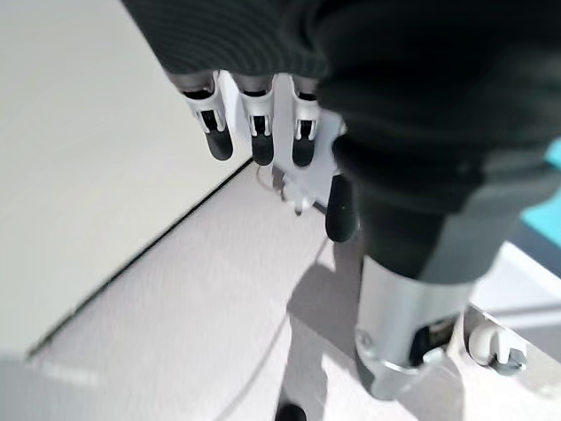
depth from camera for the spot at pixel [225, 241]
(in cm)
68.0 cm.

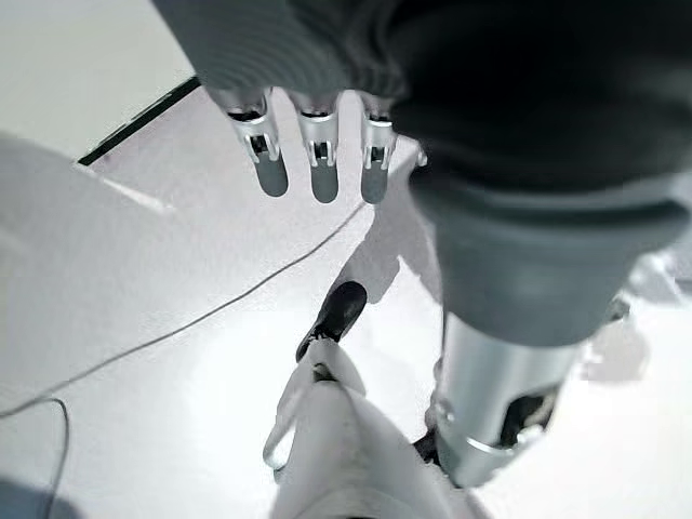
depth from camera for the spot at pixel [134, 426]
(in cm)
62.8 cm.

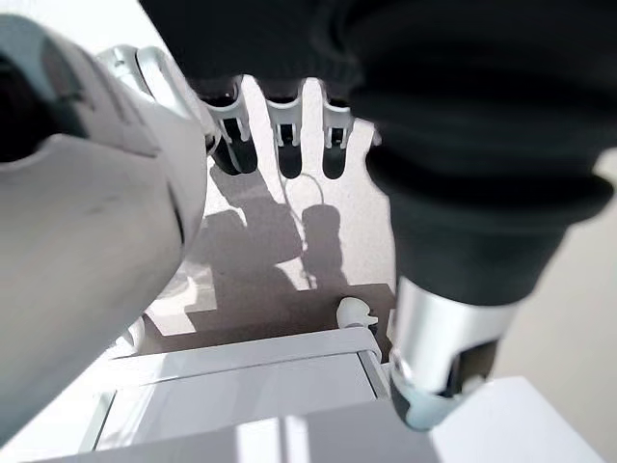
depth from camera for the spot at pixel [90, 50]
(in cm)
51.6 cm.

